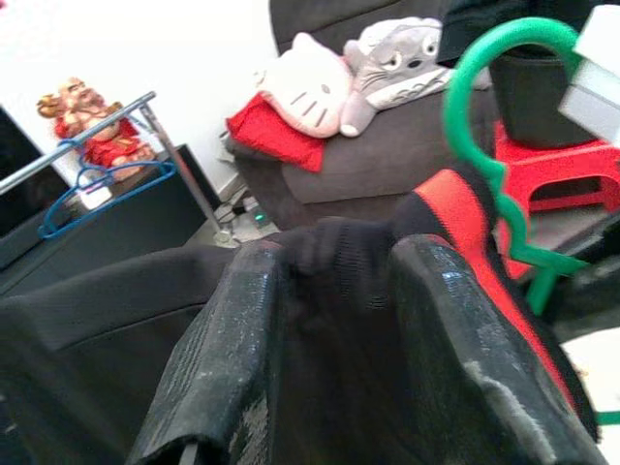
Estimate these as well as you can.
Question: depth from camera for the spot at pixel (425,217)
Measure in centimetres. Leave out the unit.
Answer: 11.3

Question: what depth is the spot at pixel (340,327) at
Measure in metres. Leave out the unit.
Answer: 0.115

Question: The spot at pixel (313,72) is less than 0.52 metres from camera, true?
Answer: no

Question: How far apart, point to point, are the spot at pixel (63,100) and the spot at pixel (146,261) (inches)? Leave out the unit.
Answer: 59.0

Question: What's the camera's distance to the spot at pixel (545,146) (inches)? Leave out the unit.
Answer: 33.7

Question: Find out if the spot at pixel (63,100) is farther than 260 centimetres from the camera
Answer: no

